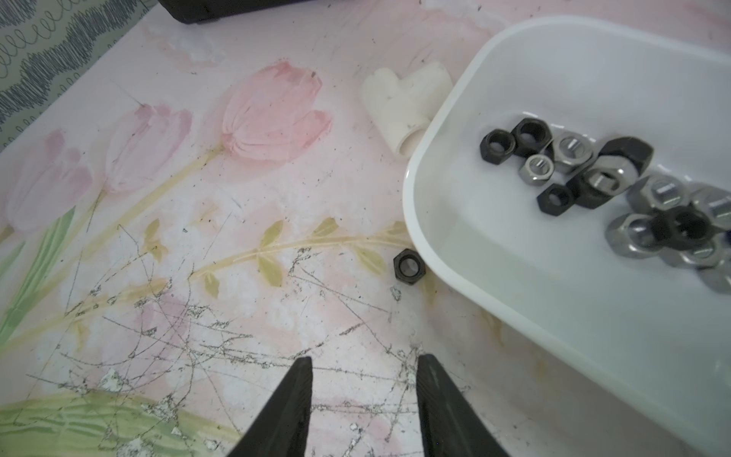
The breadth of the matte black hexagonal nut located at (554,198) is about 22 millimeters.
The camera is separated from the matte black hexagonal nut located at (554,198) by 181 millimeters.
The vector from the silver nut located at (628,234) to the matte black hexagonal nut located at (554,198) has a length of 46 millimeters.
